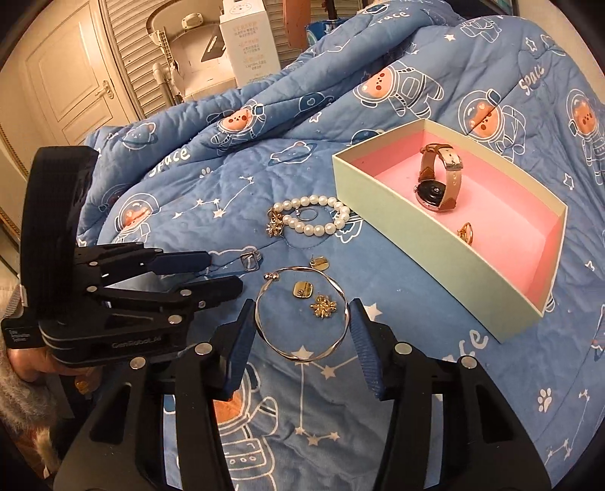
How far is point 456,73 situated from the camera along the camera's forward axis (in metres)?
0.177

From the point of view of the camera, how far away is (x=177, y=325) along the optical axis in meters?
0.095

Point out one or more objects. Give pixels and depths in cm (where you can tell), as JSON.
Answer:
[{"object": "watch", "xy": [438, 181], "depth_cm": 21.8}, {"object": "mint box", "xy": [435, 257], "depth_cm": 14.2}, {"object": "blue blanket", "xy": [349, 415], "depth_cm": 10.7}, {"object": "door", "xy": [72, 75]}, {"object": "gold flower earring", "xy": [323, 306], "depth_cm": 15.8}, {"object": "fuzzy sleeve", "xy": [15, 385]}]

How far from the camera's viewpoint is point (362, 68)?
10.72 inches

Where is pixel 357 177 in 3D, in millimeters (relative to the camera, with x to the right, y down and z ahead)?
(44, -52, 175)

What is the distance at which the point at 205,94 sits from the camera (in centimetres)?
89.9

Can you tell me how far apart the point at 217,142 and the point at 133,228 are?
163 millimetres

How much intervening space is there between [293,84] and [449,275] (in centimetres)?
29.4

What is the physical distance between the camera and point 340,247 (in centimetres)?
18.9

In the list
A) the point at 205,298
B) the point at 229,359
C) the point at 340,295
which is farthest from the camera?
the point at 340,295

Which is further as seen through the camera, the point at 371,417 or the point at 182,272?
the point at 182,272

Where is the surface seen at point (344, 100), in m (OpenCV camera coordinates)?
(0.056, -0.190, 0.263)

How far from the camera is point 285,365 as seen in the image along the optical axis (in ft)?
0.439

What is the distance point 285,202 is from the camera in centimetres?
22.8

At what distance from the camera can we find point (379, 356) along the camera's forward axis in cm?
7.4

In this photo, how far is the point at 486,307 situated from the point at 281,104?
0.319 meters

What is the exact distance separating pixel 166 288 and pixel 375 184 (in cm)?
19.7

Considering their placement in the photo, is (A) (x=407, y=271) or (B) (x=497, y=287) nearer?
(B) (x=497, y=287)
